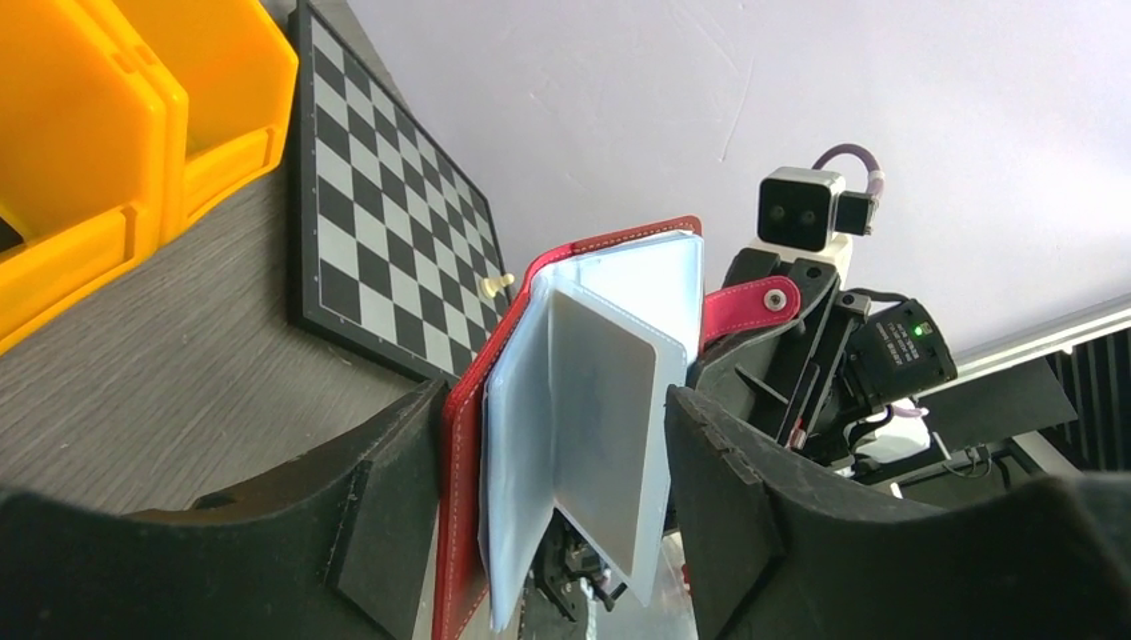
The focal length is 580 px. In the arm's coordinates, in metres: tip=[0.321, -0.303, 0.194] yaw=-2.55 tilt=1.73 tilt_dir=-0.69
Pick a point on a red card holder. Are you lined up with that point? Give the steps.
Red card holder: at (460, 576)
Going straight down, the gripper lands at: (553, 392)
Offset right in the picture ≈ 0.019 m, after correcting for the viewing angle (in raw pixels, the point is left of the landing spot)
Offset up in the picture ≈ -0.029 m
Picture right, in the arm's axes = (cos(yaw), sin(yaw)) = (cos(-2.55), sin(-2.55)) = (-0.830, -0.558)
Picture up, in the arm's axes = (-sin(yaw), cos(yaw)) = (0.558, -0.830)
Move = offset right × picture right + offset up × picture up = 0.019 × (-0.830, -0.558) + (-0.029) × (0.558, -0.830) = (-0.032, 0.013) m
New position = tip + move = (0.321, -0.303) + (-0.032, 0.013) = (0.289, -0.290) m
Length of the move = √((-0.032)² + 0.013²) = 0.035 m
Lined up (within 0.02 m)? 0.035 ≥ 0.02, so no
